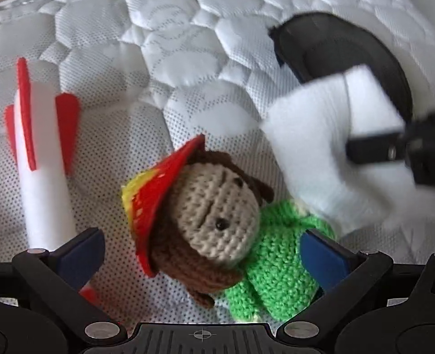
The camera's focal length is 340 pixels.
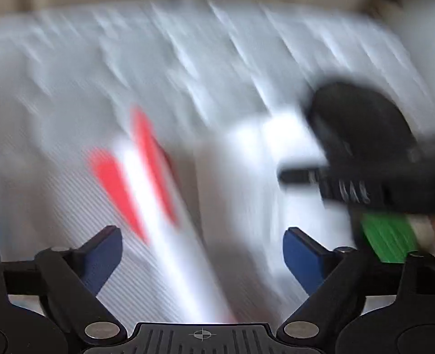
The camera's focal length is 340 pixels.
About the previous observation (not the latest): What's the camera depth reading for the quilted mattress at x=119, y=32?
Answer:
26.9 centimetres.
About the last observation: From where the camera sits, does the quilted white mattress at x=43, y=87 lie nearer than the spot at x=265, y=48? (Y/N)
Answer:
Y.
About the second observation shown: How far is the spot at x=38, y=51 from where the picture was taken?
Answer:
28.6 centimetres.
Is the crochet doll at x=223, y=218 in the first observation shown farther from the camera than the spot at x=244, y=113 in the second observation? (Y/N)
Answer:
N.
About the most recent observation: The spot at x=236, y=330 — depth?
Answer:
6.7 centimetres.
